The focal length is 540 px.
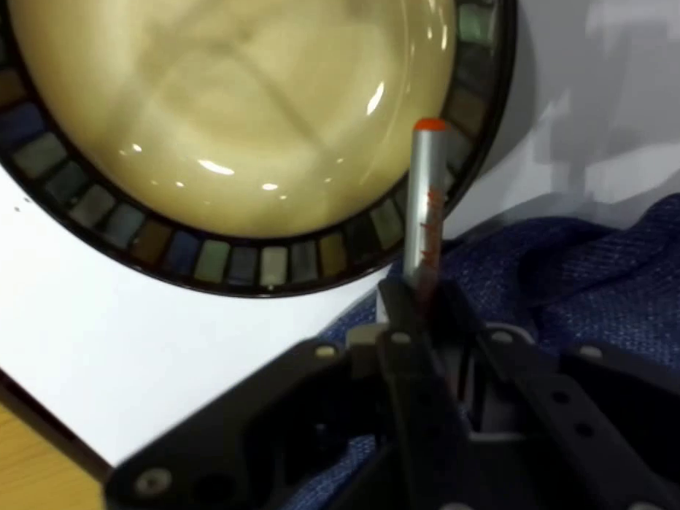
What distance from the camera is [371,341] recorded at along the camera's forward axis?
13.5 cm

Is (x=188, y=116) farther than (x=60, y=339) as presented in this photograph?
No

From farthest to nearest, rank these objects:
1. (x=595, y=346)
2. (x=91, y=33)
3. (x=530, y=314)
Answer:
(x=530, y=314) → (x=91, y=33) → (x=595, y=346)

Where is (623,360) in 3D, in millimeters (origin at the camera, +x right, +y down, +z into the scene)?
(62, 23, 119)

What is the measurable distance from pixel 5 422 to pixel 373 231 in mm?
344

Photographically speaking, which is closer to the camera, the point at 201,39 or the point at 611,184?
the point at 201,39

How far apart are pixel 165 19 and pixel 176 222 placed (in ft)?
0.280

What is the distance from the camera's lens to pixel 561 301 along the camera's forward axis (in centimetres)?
26.8

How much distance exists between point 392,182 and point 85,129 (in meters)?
0.131

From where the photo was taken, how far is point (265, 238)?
24.8cm

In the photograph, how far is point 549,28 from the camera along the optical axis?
0.225 m

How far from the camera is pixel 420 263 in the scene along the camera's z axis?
16.4cm

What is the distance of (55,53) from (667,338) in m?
0.290

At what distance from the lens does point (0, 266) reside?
0.314 meters

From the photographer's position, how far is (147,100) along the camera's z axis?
232mm

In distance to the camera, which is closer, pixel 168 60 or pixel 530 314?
pixel 168 60

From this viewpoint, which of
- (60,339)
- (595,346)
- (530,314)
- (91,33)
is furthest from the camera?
(60,339)

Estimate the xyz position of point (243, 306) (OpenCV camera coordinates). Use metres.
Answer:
(-0.059, 0.031, 0.321)

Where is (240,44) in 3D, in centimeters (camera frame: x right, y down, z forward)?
(-4.2, -8.9, 22.6)

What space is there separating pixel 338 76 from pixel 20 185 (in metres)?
0.135

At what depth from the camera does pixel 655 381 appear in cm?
11.2

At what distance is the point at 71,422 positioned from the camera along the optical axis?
0.394 metres

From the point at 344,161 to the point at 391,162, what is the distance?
0.080ft
